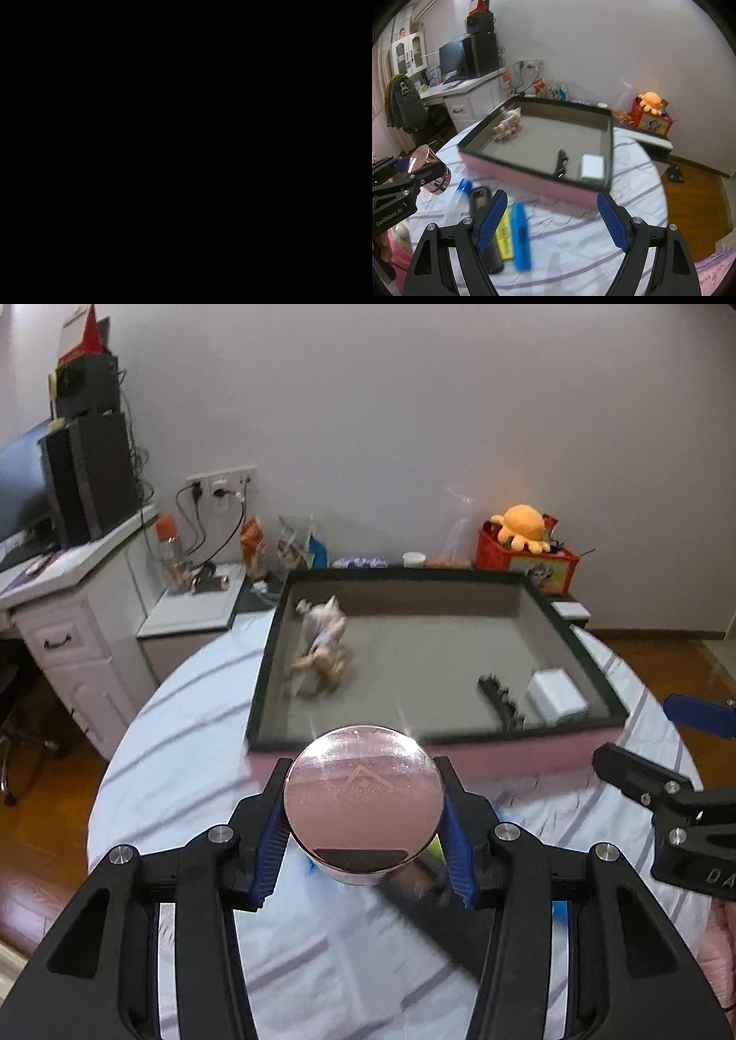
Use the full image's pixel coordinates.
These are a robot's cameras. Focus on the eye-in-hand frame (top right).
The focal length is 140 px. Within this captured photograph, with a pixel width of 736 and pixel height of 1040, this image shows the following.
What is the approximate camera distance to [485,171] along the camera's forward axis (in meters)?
0.239

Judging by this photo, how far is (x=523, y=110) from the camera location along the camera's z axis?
38.8cm

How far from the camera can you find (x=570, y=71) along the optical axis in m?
0.962

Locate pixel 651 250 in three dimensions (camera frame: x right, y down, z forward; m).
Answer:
(0.152, 0.144, 0.134)

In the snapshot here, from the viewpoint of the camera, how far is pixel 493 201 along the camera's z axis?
0.093 meters

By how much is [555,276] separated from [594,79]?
115.8cm

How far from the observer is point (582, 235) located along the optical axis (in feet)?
0.561

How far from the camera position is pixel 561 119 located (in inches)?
14.51

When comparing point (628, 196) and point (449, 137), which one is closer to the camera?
point (628, 196)

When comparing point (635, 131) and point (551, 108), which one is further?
point (635, 131)

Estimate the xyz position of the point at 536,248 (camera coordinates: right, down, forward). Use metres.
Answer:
(-0.021, 0.126, 0.160)

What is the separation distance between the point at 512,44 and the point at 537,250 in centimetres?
134.1

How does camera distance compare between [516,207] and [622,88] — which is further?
[622,88]

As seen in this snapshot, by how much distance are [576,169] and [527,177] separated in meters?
0.098

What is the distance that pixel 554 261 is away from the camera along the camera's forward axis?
0.146 m

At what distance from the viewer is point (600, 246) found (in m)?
0.157

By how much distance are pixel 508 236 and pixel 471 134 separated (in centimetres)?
21.2
